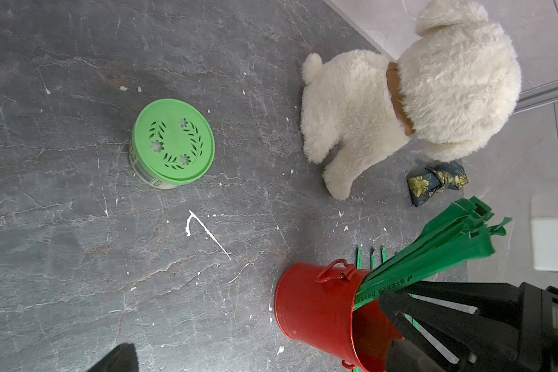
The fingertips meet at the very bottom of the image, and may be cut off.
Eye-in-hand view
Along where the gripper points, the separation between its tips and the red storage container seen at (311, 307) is 14.0cm.
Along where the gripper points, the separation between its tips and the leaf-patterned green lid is 16.0cm.
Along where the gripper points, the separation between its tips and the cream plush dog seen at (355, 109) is 27.4cm.
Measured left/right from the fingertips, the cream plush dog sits 11.3cm to the right.
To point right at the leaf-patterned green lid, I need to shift 7.6cm to the left and 4.0cm up.
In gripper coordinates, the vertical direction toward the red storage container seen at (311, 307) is down.
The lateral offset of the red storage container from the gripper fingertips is 5.1cm to the right.
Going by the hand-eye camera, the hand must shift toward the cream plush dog up.
